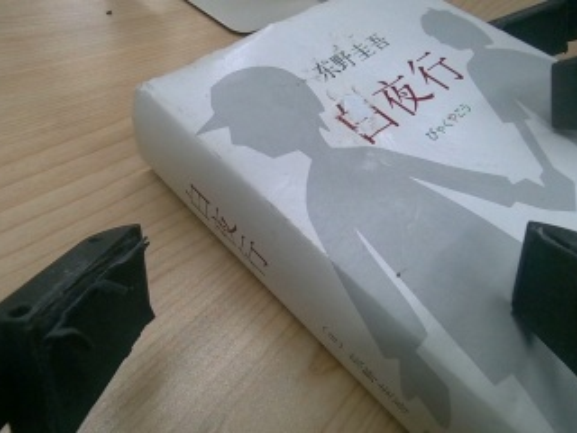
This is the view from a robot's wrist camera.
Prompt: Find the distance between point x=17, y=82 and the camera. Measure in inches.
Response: 7.0 inches

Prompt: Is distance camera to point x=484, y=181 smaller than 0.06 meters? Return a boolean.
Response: false

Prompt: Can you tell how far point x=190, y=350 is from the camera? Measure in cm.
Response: 11.9 centimeters

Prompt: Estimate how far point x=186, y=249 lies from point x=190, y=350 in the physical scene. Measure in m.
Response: 0.036 meters

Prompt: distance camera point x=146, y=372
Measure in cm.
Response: 11.3 centimeters

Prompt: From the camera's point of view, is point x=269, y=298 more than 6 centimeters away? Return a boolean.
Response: true

